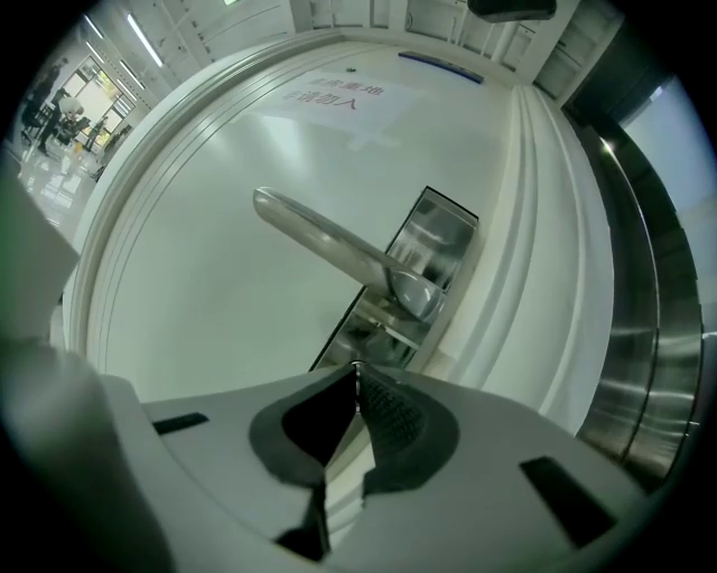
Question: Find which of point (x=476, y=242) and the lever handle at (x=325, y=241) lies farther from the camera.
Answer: Point (x=476, y=242) lies farther out.

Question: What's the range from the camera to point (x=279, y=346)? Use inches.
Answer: 5.7 in or so.

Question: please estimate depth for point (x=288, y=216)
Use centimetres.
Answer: It's 9.3 cm away.

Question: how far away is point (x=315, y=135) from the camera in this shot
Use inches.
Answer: About 7.5 in.

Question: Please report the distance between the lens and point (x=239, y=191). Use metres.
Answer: 0.176 m or so.

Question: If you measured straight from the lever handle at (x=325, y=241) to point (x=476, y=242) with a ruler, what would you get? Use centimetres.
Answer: Estimated: 15.2 cm.

